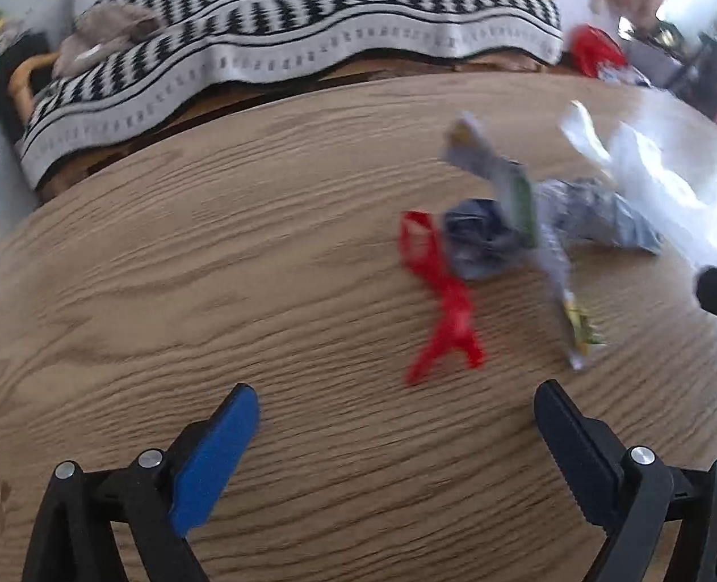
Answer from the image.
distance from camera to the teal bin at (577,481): no teal bin in view
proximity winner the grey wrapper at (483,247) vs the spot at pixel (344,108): the grey wrapper at (483,247)
